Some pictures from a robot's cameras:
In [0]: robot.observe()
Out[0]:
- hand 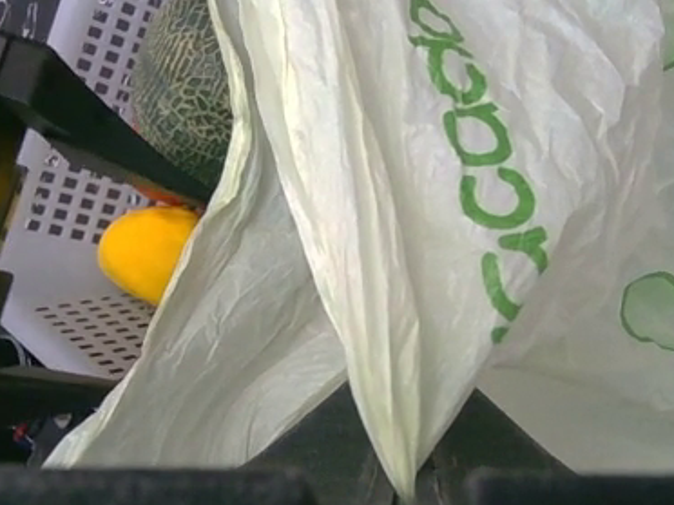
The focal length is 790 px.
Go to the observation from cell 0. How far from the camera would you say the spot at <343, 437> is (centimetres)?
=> I'd say 9.0 cm.
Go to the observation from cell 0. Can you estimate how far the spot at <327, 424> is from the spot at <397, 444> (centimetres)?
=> Straight line: 1.2 cm.
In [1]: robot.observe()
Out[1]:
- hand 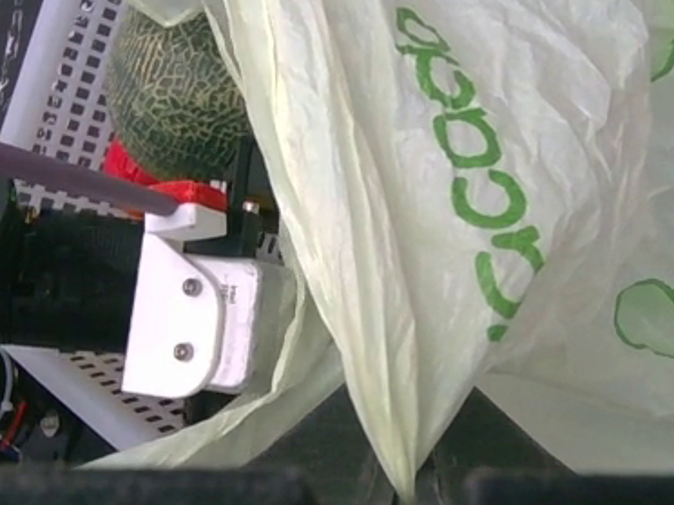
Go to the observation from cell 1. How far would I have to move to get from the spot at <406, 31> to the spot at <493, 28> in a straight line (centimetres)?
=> About 1.5 cm.
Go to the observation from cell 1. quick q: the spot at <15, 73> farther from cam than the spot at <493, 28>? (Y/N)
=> Y
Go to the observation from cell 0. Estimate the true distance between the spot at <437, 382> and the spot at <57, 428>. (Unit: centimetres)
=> 58.6 cm
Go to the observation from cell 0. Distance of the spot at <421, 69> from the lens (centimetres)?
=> 11.1 cm.
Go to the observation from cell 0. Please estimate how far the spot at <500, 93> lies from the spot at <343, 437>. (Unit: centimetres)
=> My estimate is 5.5 cm.
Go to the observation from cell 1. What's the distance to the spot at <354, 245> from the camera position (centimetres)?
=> 9.6 cm or so.
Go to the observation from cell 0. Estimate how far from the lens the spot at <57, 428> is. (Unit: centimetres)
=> 62.1 cm, roughly.
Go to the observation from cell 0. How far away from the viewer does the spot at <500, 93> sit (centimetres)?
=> The camera is 11.2 cm from the spot at <500, 93>.
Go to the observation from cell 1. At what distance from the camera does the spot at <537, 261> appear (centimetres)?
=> Maybe 10.2 cm.
